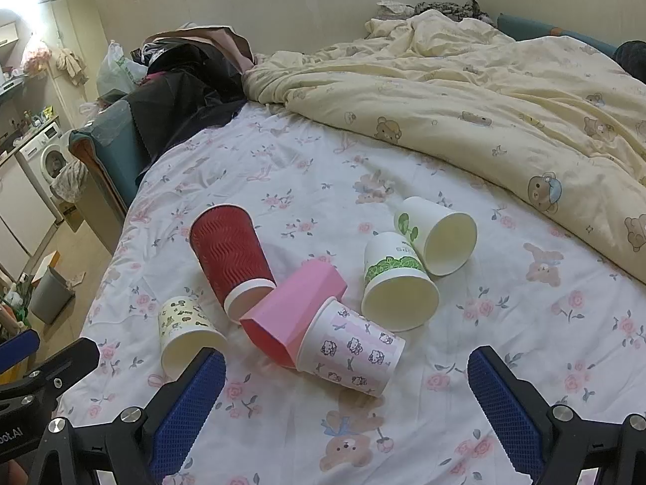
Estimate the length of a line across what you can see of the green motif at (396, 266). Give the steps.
True size ≈ 4.9 cm
Endpoints: (366, 273), (418, 261)
Apparent size = sqrt((418 - 366)^2 + (273 - 261)^2) = 53 px
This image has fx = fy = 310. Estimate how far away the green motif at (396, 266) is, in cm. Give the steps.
Distance = focal length * true size / apparent size = 310 * 4.9 / 53 = 28.7 cm
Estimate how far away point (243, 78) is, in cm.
90.2
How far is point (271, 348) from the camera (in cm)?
26.2
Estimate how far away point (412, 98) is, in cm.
49.1
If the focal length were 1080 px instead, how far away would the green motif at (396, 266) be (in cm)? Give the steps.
Distance = focal length * true size / apparent size = 1080 * 4.9 / 53 = 99.8 cm
